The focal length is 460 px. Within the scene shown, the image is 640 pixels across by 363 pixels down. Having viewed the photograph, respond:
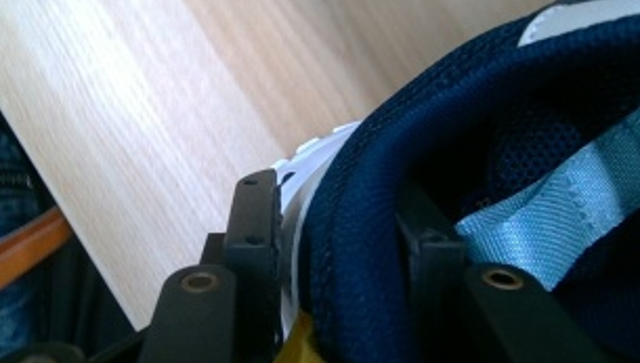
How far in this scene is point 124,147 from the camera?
16.6cm

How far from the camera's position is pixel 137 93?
0.544 ft

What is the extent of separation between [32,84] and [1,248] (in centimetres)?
8.6

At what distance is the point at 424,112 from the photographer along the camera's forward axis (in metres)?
0.09

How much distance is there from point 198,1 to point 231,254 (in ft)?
0.41

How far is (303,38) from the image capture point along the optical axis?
165mm

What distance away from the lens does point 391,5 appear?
0.541 ft

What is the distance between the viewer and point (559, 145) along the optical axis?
0.13m

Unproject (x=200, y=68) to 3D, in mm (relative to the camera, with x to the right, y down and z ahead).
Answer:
(-44, -42, 166)

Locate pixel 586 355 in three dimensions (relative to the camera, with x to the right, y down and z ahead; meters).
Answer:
(0.032, 0.021, 0.058)

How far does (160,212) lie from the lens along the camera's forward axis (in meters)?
0.17

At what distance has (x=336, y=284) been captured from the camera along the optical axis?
0.07 m

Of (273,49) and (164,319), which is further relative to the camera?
(273,49)

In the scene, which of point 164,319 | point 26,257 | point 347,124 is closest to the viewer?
point 164,319

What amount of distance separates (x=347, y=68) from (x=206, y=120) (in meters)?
0.06

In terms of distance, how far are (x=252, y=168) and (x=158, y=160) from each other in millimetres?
36

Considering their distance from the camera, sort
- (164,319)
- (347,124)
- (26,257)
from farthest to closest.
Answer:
(26,257) > (347,124) > (164,319)

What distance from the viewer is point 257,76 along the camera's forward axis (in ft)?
0.54

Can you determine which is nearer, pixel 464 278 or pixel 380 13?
pixel 464 278

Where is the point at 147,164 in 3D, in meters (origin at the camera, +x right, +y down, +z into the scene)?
(-0.064, -0.006, 0.166)

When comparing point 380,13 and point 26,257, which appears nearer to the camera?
point 380,13
